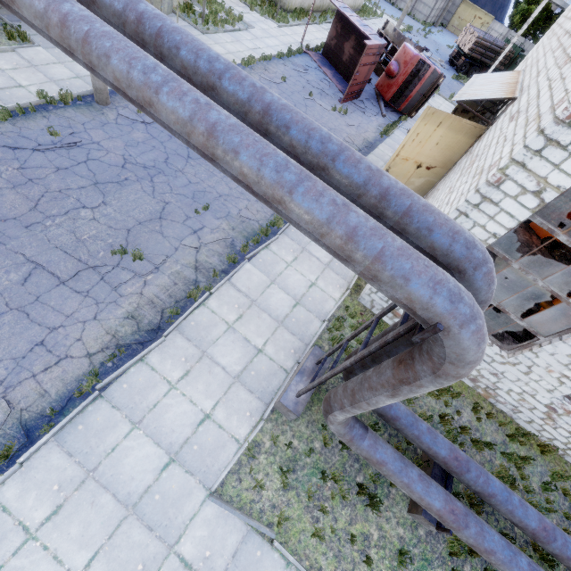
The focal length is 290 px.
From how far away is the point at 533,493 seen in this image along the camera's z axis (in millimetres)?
7707

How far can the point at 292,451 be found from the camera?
6.55 meters

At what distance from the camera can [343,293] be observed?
9.59 m

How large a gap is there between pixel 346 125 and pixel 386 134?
2.80m

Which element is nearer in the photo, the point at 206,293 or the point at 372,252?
the point at 372,252

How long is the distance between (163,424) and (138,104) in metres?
5.77

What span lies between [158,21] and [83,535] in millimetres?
8028

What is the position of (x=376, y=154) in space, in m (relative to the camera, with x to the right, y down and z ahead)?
(5.03, -7.19, 15.71)

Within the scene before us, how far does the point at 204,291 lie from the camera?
7.96 meters

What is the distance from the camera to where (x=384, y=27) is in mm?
22234

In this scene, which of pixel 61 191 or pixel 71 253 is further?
pixel 61 191

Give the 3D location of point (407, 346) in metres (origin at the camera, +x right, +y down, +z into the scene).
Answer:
(2.05, 1.03, 4.80)

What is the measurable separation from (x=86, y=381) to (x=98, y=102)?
1021 centimetres

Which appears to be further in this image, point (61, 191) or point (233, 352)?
point (61, 191)

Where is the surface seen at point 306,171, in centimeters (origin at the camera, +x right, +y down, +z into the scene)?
(23, -122, 307)

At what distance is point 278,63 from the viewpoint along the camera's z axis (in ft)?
58.7

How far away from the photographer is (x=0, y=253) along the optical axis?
675 centimetres

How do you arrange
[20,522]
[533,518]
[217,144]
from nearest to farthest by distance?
[217,144], [20,522], [533,518]

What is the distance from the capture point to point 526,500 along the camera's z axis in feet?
25.4

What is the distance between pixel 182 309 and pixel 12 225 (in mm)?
4698

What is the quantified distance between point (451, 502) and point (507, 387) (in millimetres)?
4378

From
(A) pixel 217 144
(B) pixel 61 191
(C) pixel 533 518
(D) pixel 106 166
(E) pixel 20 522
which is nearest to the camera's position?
(A) pixel 217 144

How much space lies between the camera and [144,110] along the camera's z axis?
11.0 feet
